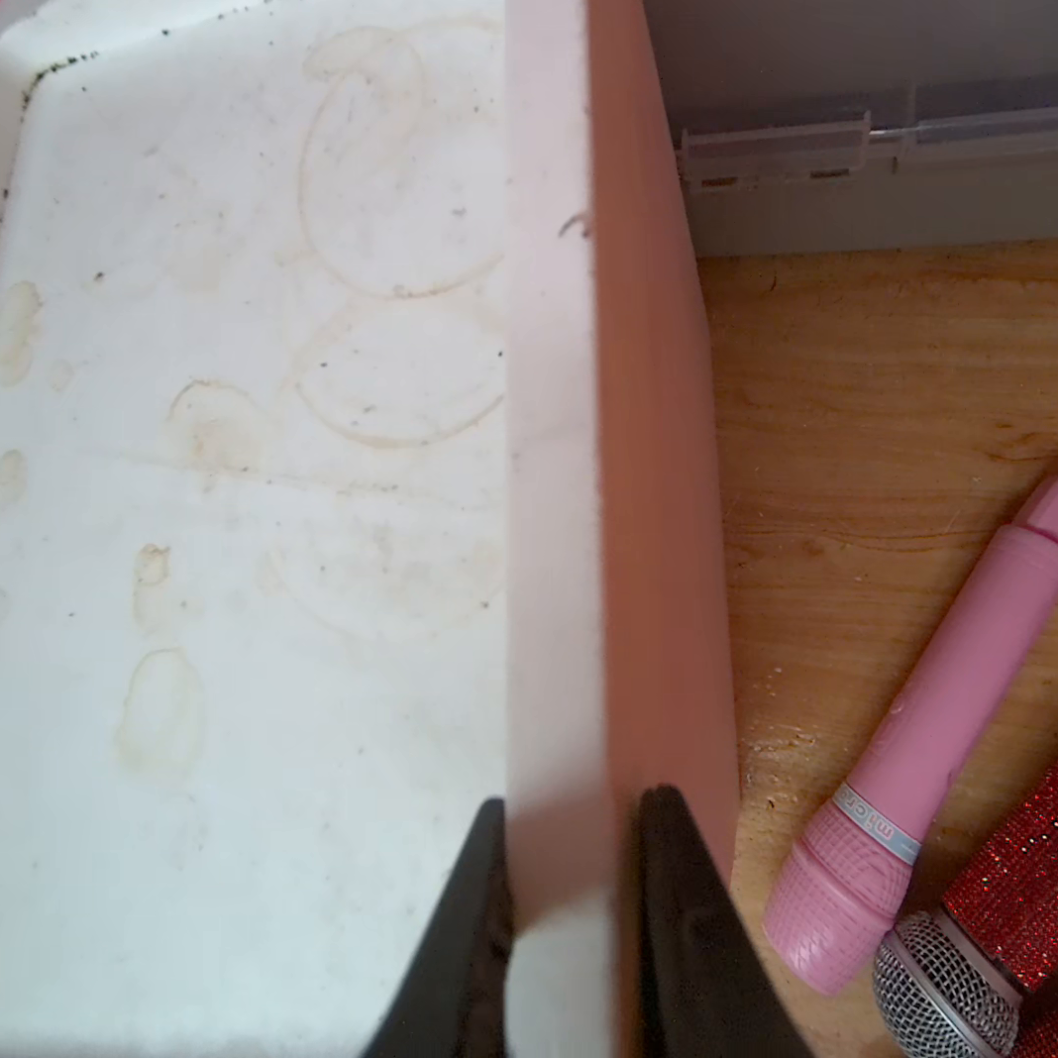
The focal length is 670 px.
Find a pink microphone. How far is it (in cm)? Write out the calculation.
Location: (853, 853)
Opposite edges: (798, 974), (1048, 479)
Size in pixels = √((1048 - 798)² + (974 - 479)²) = 555 px
True size ≈ 22.8 cm
Depth = focal length × true size / size in pixels = 670 × 22.8 / 555 = 27.5 cm
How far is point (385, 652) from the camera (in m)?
0.124
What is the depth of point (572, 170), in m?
0.098
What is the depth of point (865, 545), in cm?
33.3
